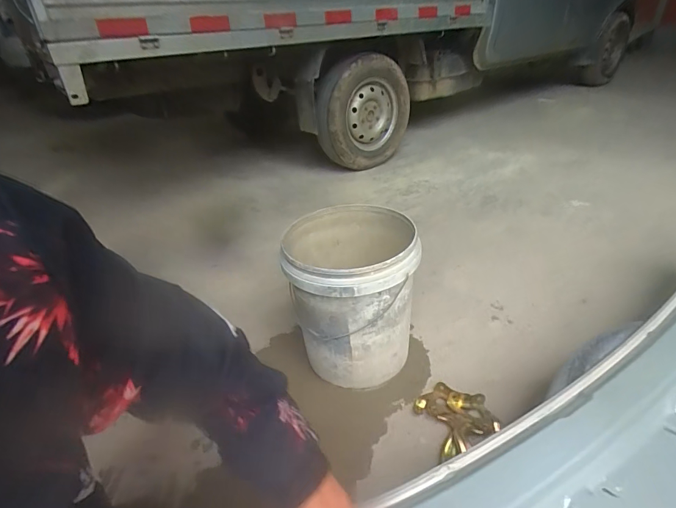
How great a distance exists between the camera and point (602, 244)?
1410 mm

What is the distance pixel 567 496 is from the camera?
0.49m

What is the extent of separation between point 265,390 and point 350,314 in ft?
1.38

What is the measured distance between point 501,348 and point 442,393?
0.740 feet

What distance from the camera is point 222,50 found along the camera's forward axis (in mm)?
1559

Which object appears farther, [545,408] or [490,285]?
[490,285]

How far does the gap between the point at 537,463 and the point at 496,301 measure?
69.7cm

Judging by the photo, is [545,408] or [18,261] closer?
[18,261]

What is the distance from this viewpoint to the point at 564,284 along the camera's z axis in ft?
4.06

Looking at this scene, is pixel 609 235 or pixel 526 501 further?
pixel 609 235

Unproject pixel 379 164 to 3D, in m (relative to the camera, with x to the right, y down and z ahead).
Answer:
(0.257, -0.557, 2.415)

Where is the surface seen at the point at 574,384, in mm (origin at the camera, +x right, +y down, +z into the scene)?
(390, 216, 639)

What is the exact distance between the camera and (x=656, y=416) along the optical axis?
22.72 inches

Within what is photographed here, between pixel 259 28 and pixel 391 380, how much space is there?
4.871 ft

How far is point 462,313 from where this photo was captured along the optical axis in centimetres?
114.8

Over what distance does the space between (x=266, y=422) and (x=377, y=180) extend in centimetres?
186.7

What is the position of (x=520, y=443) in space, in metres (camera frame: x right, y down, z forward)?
(0.260, 0.270, 0.552)

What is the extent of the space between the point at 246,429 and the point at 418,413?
0.58 meters

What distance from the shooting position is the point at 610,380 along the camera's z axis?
2.071 ft

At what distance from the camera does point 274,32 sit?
154.8cm

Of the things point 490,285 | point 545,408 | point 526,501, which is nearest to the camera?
point 526,501

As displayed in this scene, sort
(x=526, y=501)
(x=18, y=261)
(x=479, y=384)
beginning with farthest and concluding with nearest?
1. (x=479, y=384)
2. (x=526, y=501)
3. (x=18, y=261)

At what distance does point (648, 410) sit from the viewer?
0.58m
